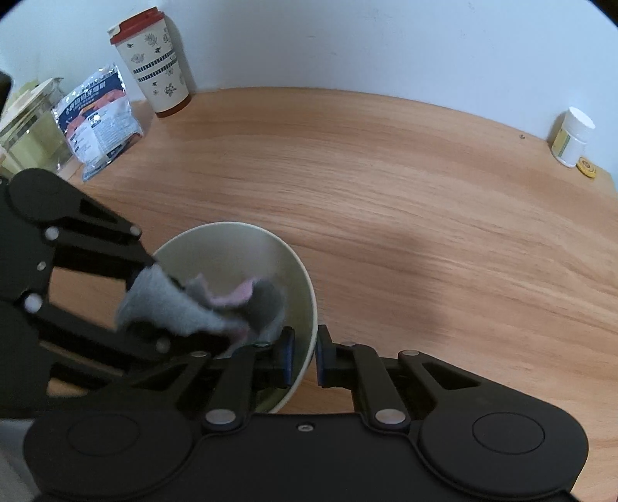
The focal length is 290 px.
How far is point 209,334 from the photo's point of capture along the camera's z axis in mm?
125

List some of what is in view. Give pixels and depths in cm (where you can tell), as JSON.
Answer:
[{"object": "blue snack bag", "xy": [97, 120], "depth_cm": 29.7}, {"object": "small white pill bottle", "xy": [572, 135]}, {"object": "glass container", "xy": [27, 128]}, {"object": "cloth", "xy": [193, 305], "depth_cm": 12.4}, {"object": "wooden table", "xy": [406, 201], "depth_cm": 23.3}, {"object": "red-lidded paper cup", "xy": [155, 62], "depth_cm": 28.7}]

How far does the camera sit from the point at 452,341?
17.4 cm

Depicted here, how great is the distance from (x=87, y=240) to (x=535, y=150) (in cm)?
42.0

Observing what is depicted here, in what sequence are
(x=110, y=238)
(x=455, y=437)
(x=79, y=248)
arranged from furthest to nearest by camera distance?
(x=110, y=238)
(x=79, y=248)
(x=455, y=437)

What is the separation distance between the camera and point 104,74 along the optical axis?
0.28 m

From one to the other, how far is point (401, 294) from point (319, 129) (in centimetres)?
20.6

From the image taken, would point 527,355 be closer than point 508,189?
Yes

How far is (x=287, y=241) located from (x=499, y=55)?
30.9 cm

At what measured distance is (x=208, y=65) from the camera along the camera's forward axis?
348 millimetres

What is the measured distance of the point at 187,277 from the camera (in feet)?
0.52

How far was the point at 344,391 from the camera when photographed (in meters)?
0.17

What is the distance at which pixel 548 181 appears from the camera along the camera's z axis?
0.22 meters

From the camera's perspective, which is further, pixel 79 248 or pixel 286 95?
pixel 286 95

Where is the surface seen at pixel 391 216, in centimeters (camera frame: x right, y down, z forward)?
(6.6, -4.1, 22.8)

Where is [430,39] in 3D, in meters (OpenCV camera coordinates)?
(0.132, -0.250, 0.222)

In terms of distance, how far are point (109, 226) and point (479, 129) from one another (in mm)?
365

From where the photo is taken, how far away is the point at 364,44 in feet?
0.85
